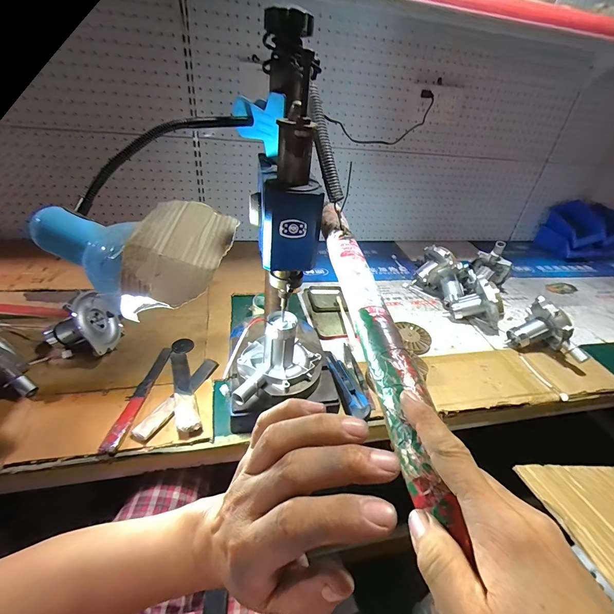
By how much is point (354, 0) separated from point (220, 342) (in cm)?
88.8

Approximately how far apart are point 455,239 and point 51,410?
4.382 ft

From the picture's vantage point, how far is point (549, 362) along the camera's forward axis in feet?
2.356

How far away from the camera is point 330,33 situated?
31.75 inches

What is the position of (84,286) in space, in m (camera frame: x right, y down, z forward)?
(-0.609, -0.055, 0.870)

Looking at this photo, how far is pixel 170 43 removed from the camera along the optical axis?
778 millimetres

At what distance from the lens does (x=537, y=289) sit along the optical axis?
99.7cm

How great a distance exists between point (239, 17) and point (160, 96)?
0.299 meters

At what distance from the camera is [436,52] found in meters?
0.874

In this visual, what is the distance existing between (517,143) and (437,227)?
1.179 feet

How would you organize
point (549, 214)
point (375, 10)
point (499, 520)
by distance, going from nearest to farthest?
point (499, 520) → point (375, 10) → point (549, 214)

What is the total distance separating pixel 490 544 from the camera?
14.6 centimetres

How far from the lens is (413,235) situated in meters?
1.218

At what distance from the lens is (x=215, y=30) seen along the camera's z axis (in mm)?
765

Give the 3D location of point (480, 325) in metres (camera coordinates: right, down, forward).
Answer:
(0.443, 0.047, 0.813)

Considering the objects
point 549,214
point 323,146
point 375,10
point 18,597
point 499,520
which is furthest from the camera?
point 549,214

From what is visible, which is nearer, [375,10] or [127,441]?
[127,441]

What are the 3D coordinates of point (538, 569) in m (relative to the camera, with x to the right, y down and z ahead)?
(0.098, 0.111, 0.135)

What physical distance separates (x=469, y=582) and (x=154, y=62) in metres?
1.114

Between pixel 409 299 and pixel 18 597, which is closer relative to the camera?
pixel 18 597

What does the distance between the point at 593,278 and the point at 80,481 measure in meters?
1.501

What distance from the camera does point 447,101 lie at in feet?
3.145
